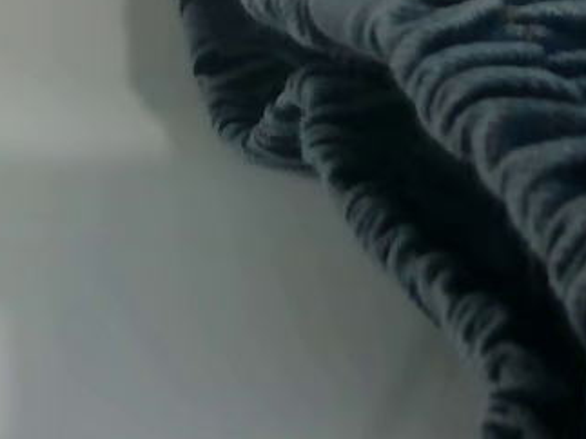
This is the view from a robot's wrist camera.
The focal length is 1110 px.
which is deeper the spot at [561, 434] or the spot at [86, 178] spot at [86, 178]
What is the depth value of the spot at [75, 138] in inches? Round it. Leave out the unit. 9
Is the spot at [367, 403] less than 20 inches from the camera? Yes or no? Yes
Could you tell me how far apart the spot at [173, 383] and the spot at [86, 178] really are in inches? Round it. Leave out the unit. 2
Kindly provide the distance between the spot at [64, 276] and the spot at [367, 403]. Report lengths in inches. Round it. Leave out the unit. 3
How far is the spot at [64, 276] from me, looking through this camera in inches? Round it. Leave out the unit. 9
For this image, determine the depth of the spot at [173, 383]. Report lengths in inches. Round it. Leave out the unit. 10
